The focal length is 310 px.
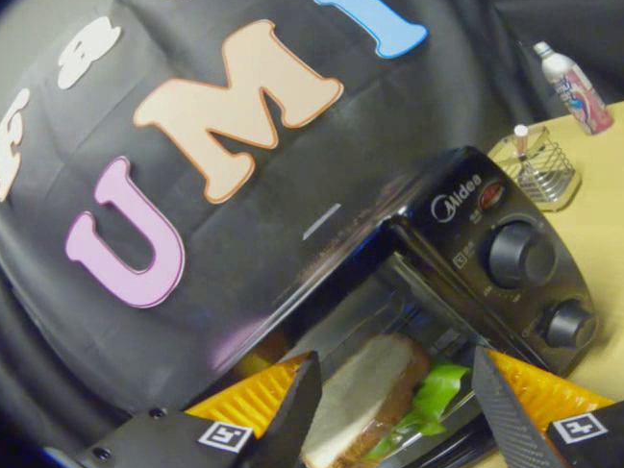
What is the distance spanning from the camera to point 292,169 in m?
0.602

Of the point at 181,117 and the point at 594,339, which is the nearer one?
the point at 594,339

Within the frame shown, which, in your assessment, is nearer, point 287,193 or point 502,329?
point 502,329

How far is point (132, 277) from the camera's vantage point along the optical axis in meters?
0.598

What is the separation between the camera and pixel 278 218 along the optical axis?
1.998 ft

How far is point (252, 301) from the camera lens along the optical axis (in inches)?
24.56

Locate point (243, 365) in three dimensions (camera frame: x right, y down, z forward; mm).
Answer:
(-32, 61, 119)

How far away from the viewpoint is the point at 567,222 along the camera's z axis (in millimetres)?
273

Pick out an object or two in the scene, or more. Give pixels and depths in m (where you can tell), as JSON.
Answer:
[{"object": "black toaster oven", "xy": [487, 236], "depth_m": 0.118}, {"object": "bottle", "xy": [574, 87], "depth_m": 0.295}, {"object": "small wire holder", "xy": [542, 169]}]

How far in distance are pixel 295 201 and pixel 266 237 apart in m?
0.098

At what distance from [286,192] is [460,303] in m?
0.512

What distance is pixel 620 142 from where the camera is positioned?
265 mm

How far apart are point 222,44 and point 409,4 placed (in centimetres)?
47.7

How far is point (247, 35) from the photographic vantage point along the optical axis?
0.557 metres

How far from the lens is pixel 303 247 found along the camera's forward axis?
0.619 metres

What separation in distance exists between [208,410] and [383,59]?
0.742m

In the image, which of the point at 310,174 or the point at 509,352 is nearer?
the point at 509,352

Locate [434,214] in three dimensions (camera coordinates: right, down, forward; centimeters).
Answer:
(4.7, -0.9, 11.5)
